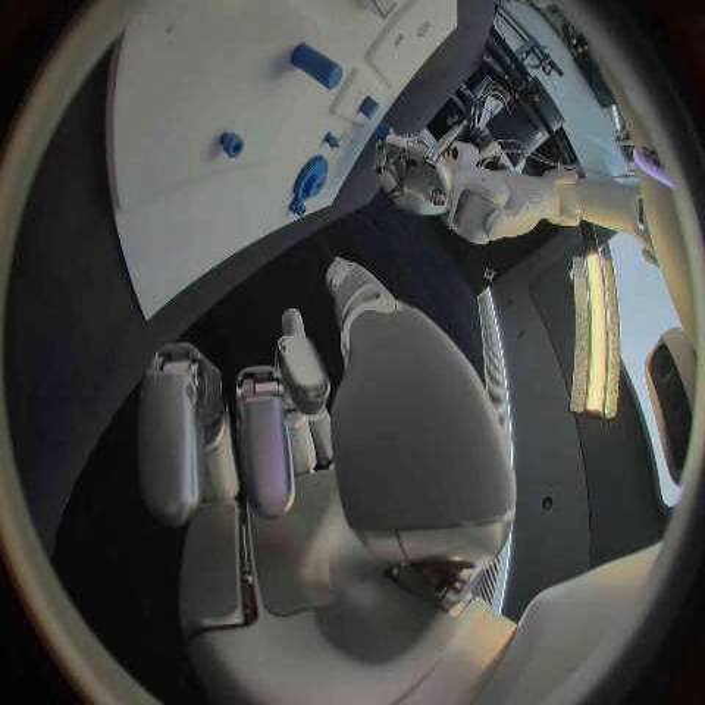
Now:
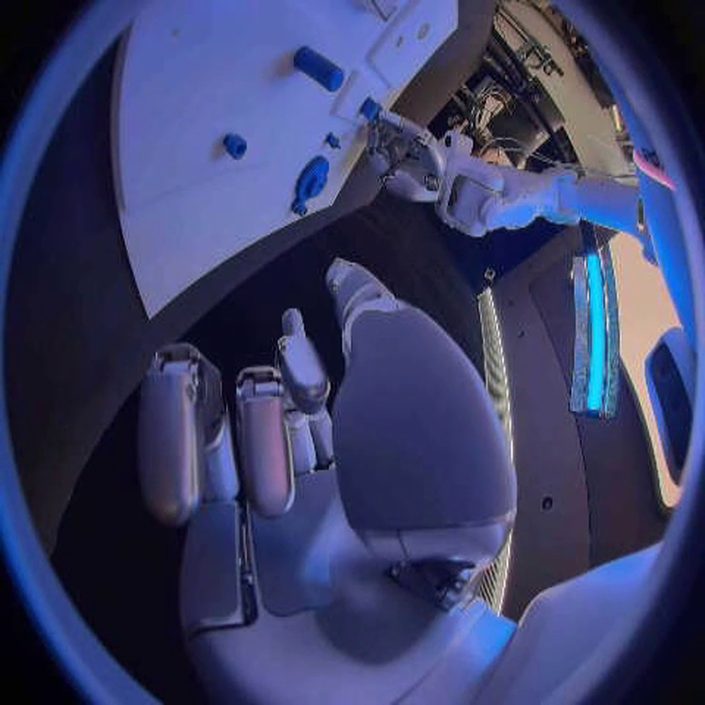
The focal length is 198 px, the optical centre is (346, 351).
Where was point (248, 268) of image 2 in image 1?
[247, 268]
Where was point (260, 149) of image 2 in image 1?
[258, 147]
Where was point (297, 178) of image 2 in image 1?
[295, 178]
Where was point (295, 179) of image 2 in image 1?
[294, 179]
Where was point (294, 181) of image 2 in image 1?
[292, 181]
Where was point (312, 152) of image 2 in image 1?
[310, 151]
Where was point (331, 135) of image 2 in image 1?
[330, 135]
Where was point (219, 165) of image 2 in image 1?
[216, 164]
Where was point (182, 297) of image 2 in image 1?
[180, 297]
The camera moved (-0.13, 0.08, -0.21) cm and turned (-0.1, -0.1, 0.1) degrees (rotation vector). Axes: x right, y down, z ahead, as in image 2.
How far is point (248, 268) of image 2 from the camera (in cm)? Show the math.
Match in image 1: (247, 268)
Lens distortion: too large to triangulate
Depth ≈ 30.6 cm
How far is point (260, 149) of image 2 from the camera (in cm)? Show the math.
Match in image 1: (258, 147)
Lens distortion: too large to triangulate
Depth ≈ 13.4 cm
